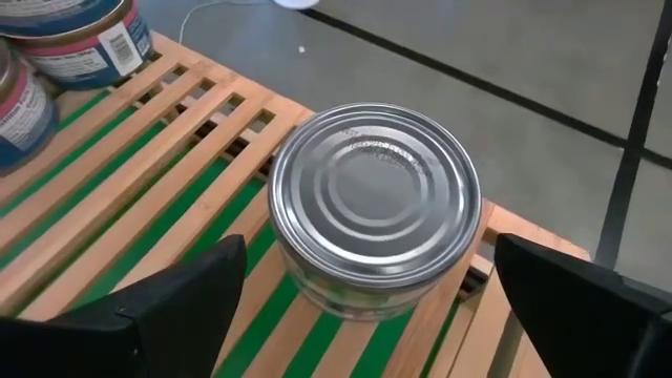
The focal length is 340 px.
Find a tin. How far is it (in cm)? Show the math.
Pixel: (87, 57)
Endpoints: (78, 29), (98, 87)
Apparent size = √((98 - 78)² + (87 - 29)²) = 61 px
True size ≈ 3.9 cm
Depth = focal length · true size / apparent size = 340 · 3.9 / 61 = 21.7 cm
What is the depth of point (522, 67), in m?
1.725
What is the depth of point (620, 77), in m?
1.703
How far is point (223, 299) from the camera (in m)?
0.090
